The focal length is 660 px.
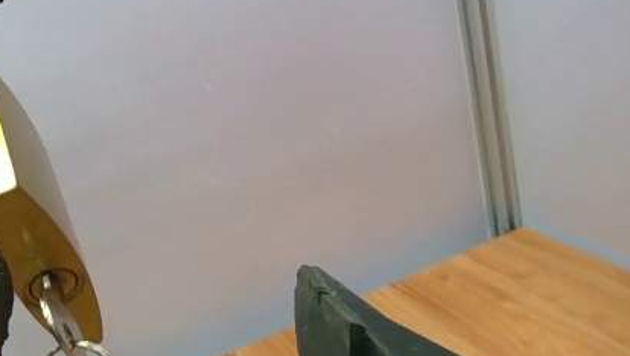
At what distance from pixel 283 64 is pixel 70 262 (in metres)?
0.69

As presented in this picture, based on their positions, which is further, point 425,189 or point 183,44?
point 425,189

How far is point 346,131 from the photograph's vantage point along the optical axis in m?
0.88

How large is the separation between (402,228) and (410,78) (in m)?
0.21

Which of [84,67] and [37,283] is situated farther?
[84,67]

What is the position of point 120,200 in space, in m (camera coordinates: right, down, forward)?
(-0.236, 0.026, 0.771)

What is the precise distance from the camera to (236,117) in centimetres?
80.9

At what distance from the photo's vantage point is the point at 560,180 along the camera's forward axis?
35.07 inches

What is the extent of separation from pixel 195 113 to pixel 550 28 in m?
0.42

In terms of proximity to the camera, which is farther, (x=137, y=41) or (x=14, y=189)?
(x=137, y=41)

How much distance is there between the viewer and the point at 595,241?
2.864 feet

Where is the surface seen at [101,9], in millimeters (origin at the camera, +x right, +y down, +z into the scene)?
(-240, -191, 711)

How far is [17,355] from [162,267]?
0.21m

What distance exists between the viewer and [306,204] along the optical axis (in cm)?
87.7

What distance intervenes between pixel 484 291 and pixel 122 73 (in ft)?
1.67

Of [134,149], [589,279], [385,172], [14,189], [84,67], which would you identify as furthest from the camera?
[385,172]

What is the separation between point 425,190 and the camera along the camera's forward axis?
0.95 m

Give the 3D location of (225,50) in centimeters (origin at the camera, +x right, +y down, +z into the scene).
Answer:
(-10.8, -15.2, 78.3)

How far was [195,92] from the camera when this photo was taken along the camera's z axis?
2.556 feet

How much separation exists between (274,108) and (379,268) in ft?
0.92

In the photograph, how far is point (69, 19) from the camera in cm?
69.8

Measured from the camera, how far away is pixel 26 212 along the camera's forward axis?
128 millimetres

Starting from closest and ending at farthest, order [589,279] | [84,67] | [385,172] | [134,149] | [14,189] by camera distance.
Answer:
[14,189] → [84,67] → [134,149] → [589,279] → [385,172]
